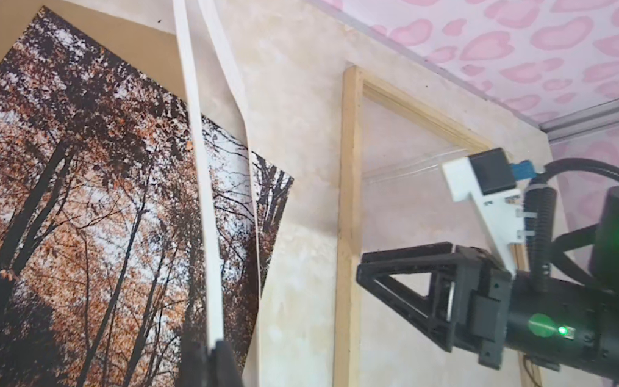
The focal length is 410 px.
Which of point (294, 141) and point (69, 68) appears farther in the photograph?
point (294, 141)

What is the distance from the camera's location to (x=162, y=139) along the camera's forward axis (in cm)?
36.2

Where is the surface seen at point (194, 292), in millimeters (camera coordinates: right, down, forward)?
(-101, 80, 358)

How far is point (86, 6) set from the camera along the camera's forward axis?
13.25 inches

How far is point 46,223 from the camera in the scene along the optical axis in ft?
0.938

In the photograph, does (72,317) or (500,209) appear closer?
(72,317)

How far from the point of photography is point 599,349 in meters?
0.353

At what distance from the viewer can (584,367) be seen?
14.38 inches

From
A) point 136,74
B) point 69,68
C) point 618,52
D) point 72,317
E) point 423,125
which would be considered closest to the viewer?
point 72,317

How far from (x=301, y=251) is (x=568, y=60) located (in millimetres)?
564

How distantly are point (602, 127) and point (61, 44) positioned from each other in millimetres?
922

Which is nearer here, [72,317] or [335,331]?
[72,317]

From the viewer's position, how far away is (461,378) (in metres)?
0.571

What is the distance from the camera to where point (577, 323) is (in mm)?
357

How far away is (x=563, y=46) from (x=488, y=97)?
14.9cm

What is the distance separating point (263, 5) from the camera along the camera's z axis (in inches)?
19.26

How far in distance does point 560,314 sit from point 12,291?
0.391 meters

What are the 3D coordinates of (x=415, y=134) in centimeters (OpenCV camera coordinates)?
(13.9, -8.1, 62.9)

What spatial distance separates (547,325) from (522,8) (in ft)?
1.459

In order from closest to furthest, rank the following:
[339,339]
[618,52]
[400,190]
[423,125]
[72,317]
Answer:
[72,317]
[339,339]
[400,190]
[423,125]
[618,52]

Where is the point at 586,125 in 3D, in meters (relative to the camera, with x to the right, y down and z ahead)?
(0.483, -0.126, 0.888)

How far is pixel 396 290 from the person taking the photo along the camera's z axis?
39.7 cm

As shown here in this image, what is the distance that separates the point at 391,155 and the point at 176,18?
330 millimetres
